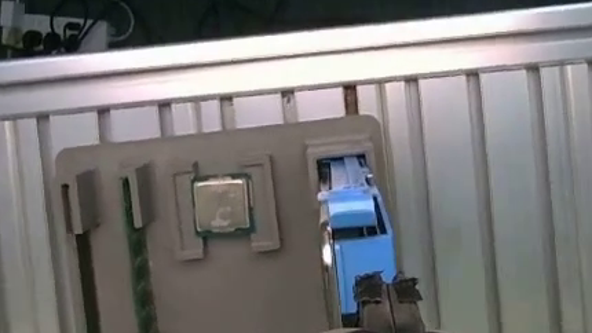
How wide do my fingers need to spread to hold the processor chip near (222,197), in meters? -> 0.034 meters
